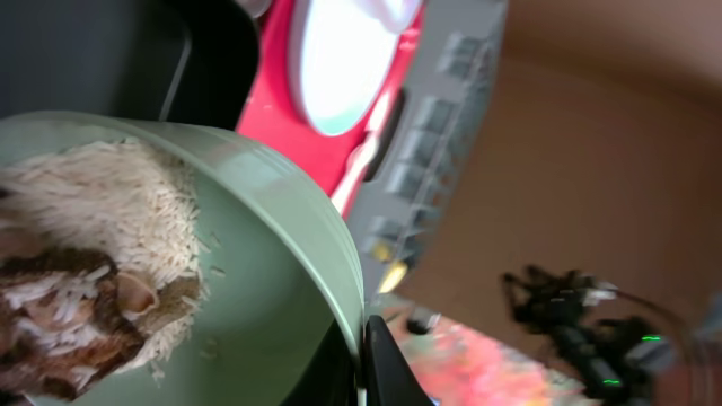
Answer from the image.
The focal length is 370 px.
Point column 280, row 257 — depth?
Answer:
0.123 m
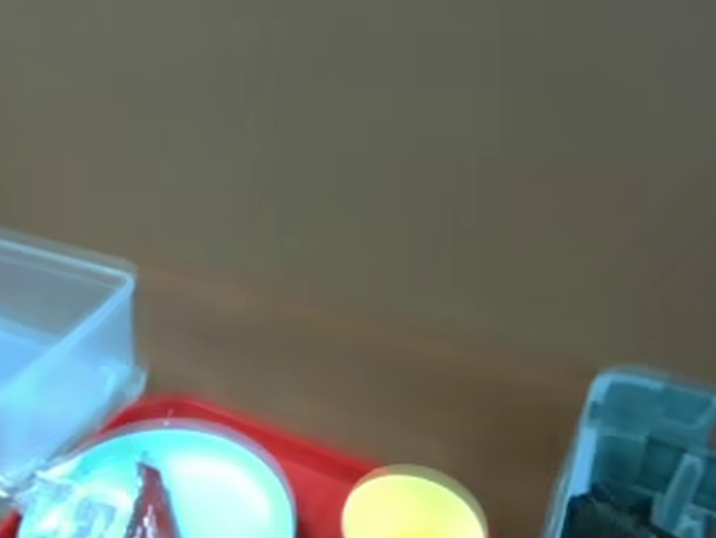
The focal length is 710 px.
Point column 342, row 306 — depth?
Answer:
0.739 m
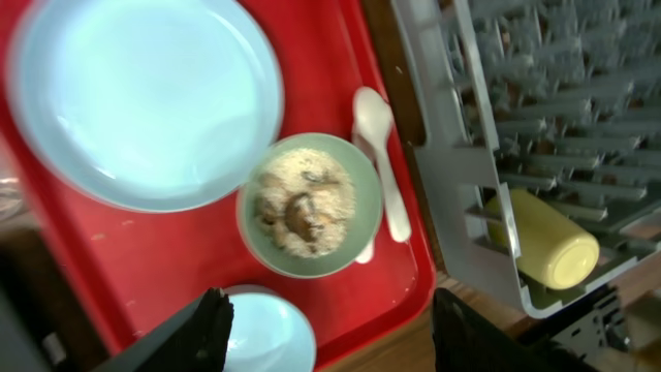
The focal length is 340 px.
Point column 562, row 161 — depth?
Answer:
0.322 m
